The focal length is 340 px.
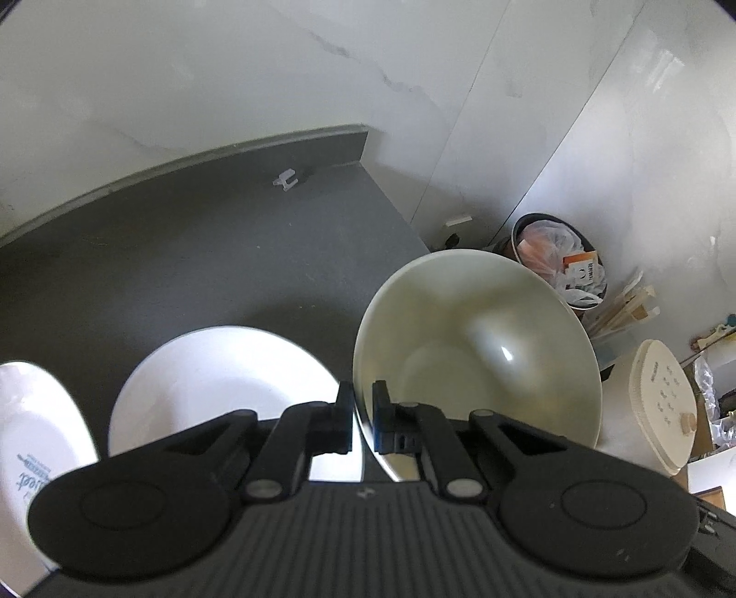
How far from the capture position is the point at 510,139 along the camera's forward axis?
540 millimetres

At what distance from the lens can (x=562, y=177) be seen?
669mm

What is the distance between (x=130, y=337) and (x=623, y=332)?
799 millimetres

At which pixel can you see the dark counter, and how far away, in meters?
[184, 258], 0.286 meters

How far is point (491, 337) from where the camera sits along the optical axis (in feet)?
0.705

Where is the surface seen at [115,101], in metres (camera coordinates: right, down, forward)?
(-0.208, -0.170, 0.191)

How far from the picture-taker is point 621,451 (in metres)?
0.342

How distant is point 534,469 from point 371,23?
36.4cm

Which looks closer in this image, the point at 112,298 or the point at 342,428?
the point at 342,428

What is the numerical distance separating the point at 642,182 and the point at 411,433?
2.452ft

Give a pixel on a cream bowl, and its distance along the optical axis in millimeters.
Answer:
(479, 341), 218 millimeters

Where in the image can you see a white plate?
[221, 368]

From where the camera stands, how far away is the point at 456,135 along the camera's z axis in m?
0.468

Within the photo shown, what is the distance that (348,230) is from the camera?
0.342 meters

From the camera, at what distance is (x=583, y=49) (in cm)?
37.4

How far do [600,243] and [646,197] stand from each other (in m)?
0.171

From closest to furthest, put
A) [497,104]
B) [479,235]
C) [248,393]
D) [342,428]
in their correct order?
[342,428] → [248,393] → [497,104] → [479,235]

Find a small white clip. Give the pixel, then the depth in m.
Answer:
[288, 178], 0.354 m

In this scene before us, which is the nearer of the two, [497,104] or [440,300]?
[440,300]

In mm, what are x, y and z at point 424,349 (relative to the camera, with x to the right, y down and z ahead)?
(38, 29, 212)

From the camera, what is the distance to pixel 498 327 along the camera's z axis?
8.37 inches
